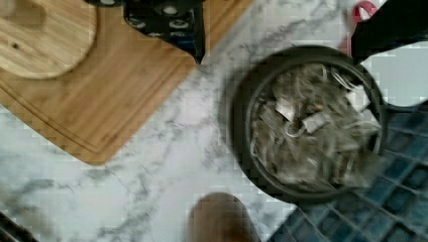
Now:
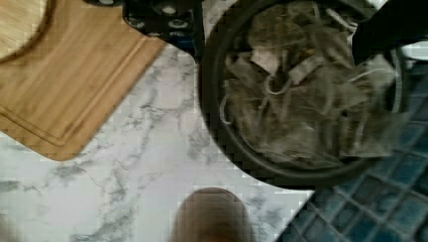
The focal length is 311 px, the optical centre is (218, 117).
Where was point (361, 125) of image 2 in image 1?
[351, 162]
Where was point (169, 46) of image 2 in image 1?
[192, 71]
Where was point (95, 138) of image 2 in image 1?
[124, 146]
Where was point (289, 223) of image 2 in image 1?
[281, 223]
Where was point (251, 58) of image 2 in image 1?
[276, 108]
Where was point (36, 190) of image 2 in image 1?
[70, 188]
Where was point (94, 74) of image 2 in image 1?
[129, 93]
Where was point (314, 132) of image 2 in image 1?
[316, 164]
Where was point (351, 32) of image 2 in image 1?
[349, 90]
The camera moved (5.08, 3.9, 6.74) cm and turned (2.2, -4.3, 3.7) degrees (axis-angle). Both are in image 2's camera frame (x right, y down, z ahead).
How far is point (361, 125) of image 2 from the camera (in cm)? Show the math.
Same point in image 1: (351, 162)
Lens distortion: small
Without the rotation = (351, 162) rotated by (-2.2, 4.3, -3.7) degrees = (384, 166)
Disparity in y = 166 - 125 = 41 px
Pixels from centre = 166 - 117 = 49 px
Depth = (focal length * move down - pixels from centre * move ahead) / disparity = (311 * 3.9 - 49 * 6.74) / 41 = (1212.9 - 330.26) / 41 = 882.64 / 41 = 21.5 cm
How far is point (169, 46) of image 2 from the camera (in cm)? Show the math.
Same point in image 1: (192, 71)
Lens distortion: small
Without the rotation = (192, 71) rotated by (-2.2, 4.3, -3.7) degrees = (213, 84)
Disparity in x = 213 - 169 = 44 px
Pixels from centre = 213 - 218 = -5 px
Depth = (focal length * move right - pixels from centre * move ahead) / disparity = (311 * 5.08 - (-5) * 6.74) / 44 = (1579.88 - (-33.7)) / 44 = 1613.58 / 44 = 36.7 cm
